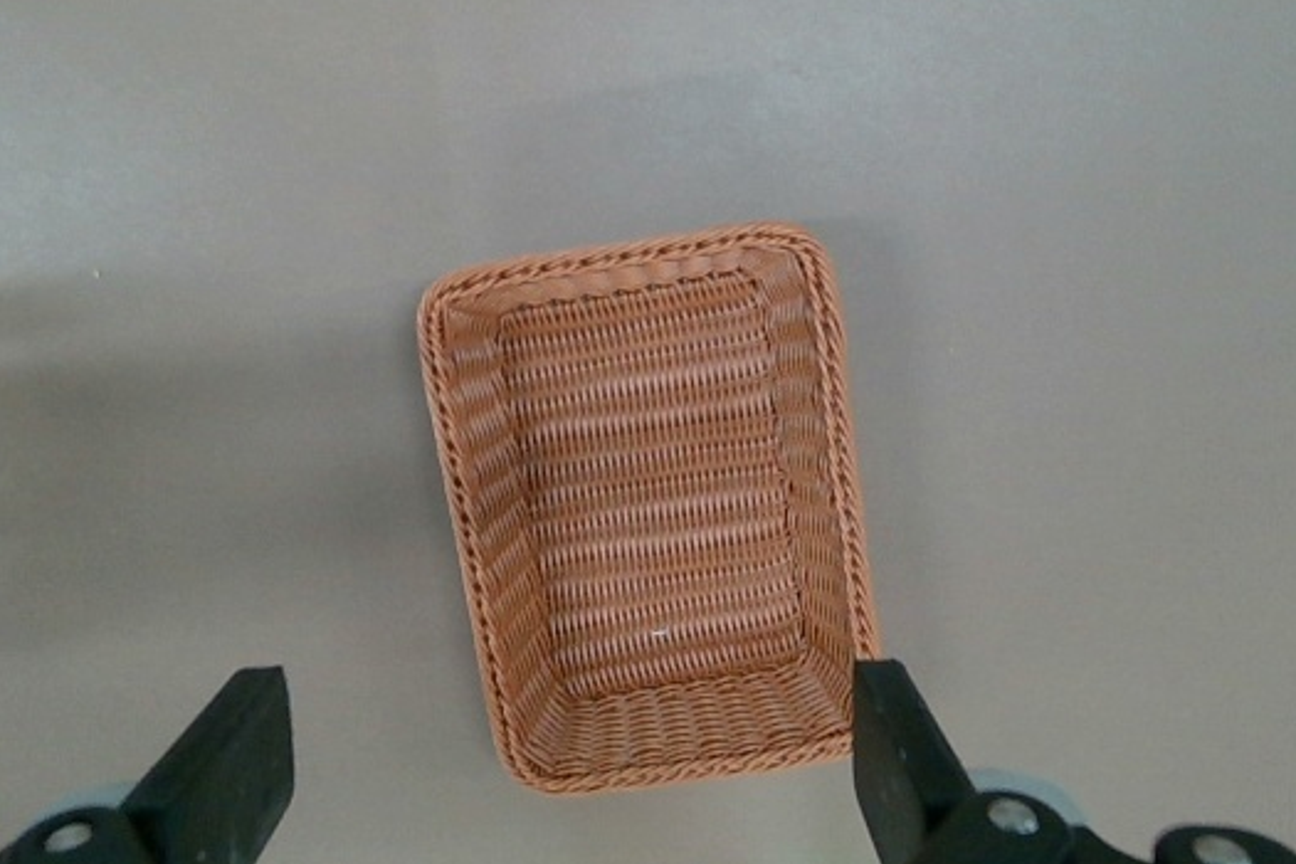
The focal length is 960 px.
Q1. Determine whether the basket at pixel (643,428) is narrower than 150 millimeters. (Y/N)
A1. N.

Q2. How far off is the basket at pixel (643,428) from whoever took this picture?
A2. Roughly 24.6 inches from the viewpoint.

